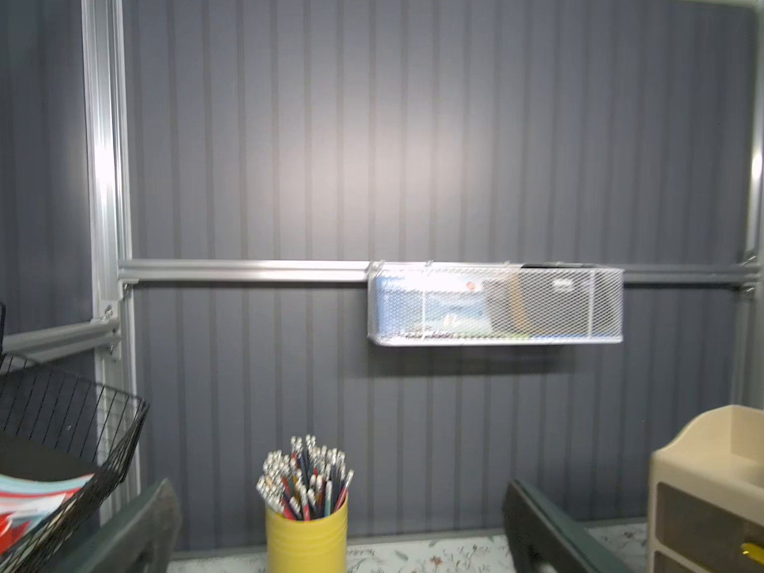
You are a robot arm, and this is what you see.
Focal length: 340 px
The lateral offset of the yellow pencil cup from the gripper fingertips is 3.9 cm left.
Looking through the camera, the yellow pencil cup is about 41.6 cm away.
